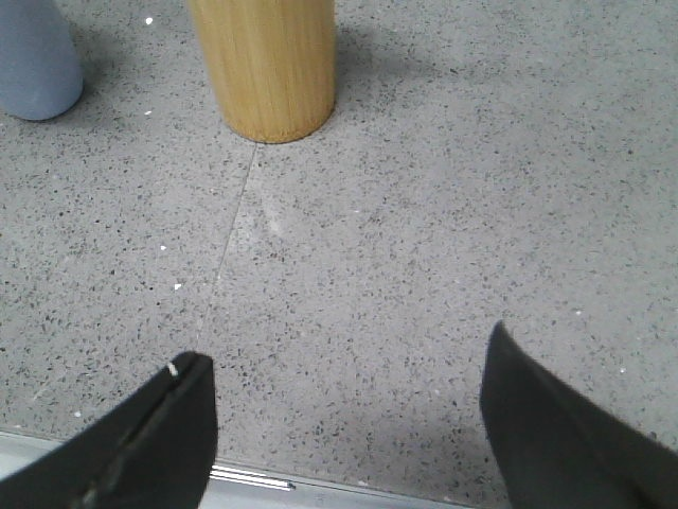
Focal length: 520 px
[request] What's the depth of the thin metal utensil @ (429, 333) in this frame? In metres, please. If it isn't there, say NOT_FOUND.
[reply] NOT_FOUND
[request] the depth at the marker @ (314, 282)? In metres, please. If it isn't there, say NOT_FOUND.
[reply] NOT_FOUND
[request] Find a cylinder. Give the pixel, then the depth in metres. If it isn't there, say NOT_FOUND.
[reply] (269, 65), 0.28m
